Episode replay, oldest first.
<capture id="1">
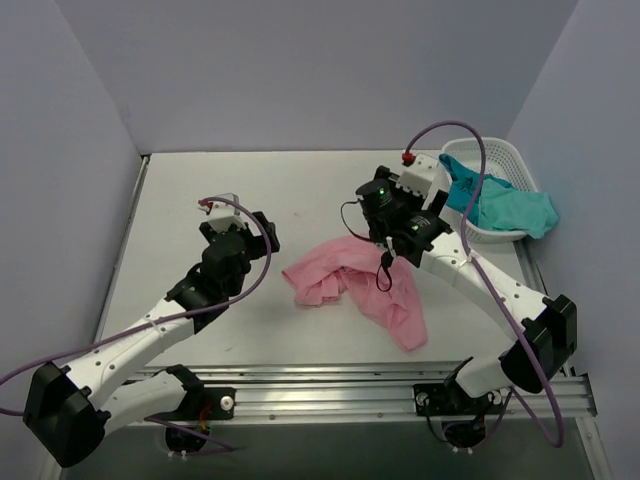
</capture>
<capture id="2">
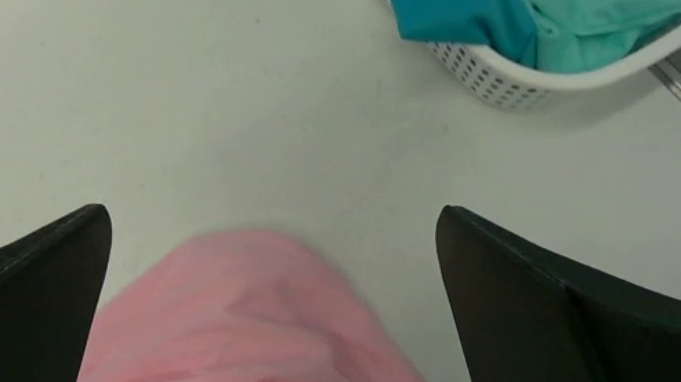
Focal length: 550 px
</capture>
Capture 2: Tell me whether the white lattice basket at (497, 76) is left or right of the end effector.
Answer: right
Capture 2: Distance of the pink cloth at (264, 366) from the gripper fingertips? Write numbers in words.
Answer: two hundred sixty-three millimetres
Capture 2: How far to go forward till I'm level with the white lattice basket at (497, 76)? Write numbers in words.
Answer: two hundred three millimetres
